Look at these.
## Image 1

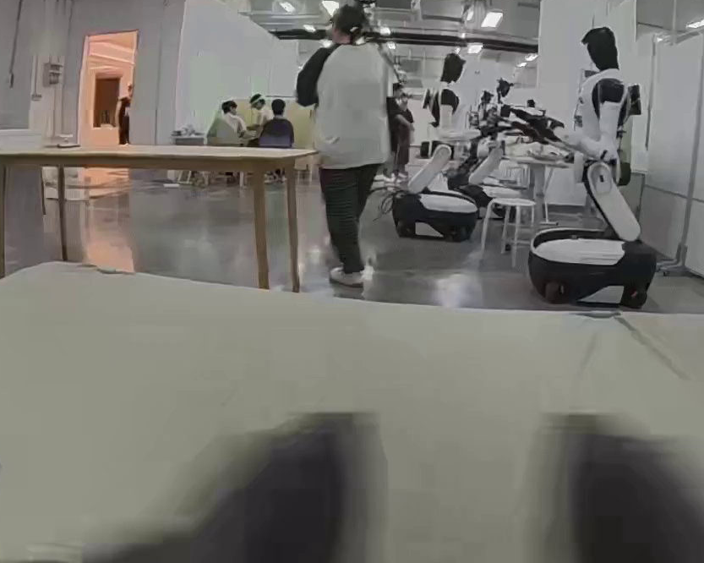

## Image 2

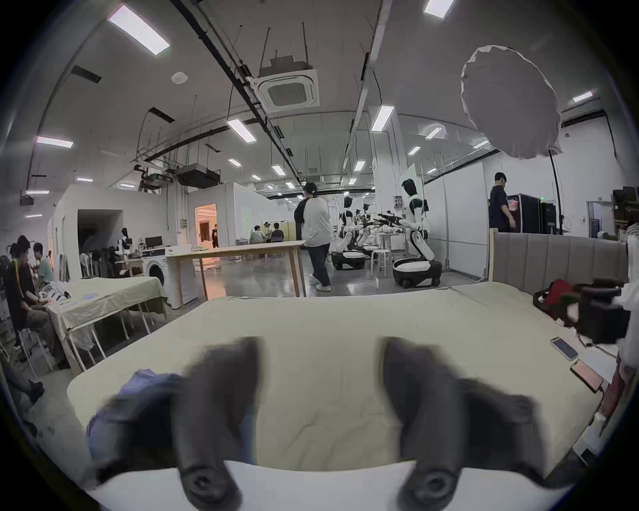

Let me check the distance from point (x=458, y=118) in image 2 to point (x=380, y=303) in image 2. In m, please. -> 7.86
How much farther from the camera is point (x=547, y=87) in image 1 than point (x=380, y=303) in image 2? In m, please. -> 4.20
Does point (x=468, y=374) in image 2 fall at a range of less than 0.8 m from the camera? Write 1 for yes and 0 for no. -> 1
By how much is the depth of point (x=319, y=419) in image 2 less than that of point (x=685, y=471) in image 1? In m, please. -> 0.17
